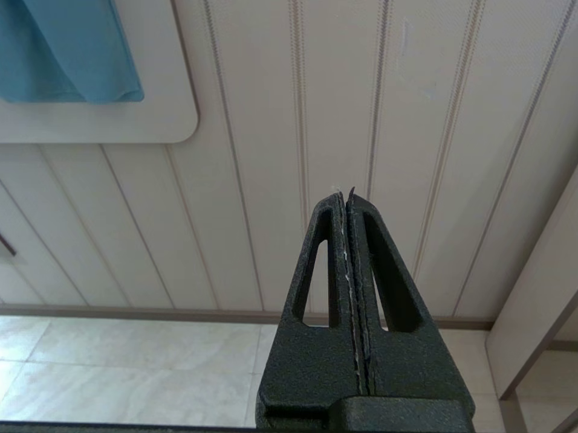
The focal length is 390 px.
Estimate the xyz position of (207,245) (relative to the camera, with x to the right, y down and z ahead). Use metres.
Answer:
(-0.175, 0.063, 0.843)

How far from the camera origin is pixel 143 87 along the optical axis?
0.589 m

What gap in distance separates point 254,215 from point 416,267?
1.226ft

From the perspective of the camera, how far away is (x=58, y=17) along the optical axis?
48.9 cm

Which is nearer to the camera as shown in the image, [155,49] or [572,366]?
[155,49]

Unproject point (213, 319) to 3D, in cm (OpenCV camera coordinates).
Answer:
(-19.7, 26.9, 101.8)

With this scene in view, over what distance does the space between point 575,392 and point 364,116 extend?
0.835m

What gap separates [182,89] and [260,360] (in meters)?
0.658

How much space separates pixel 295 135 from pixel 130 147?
0.288 metres

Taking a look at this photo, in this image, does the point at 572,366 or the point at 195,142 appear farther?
the point at 572,366

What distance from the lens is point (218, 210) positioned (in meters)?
0.769

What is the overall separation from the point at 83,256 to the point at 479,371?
0.962 m

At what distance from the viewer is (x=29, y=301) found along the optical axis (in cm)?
105.8

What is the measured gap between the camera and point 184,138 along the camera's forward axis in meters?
0.647

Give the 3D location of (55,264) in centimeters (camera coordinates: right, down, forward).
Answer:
(-54.9, 11.4, 92.8)

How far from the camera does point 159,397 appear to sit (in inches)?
35.01

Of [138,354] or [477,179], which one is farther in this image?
[138,354]

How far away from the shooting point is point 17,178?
0.752 metres

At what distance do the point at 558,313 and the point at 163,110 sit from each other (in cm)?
72.8

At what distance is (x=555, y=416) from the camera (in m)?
0.826

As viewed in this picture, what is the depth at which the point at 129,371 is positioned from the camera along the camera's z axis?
0.942 meters
